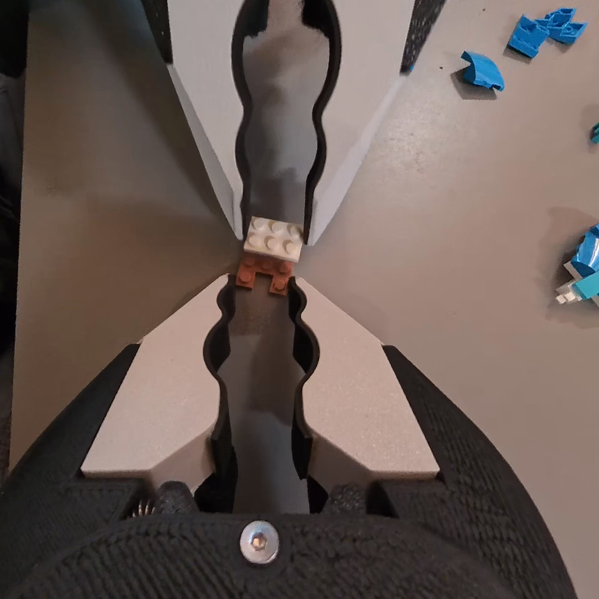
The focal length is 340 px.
distance camera point (109, 454)
Answer in a sentence.
Answer:
The distance from the camera to point (109, 454) comes out to 6.2 centimetres.
I need to know if point (196, 178) is closer than 11 centimetres to the camera. Write 1 for yes and 0 for no.
Answer:
0
How far away from the viewer does point (82, 81) sit? Answer in a sentence.
Answer:
Seen from the camera, point (82, 81) lies at a depth of 17.2 centimetres.
Determine the distance from point (266, 497) to point (109, 454). Answer in a sentence.
Answer:
Going straight from point (266, 497) to point (109, 454) covers 9.0 centimetres.
From the camera, how far is point (68, 273)? Answer in a sentence.
Answer:
The distance between the lens and point (68, 273) is 14.5 centimetres.
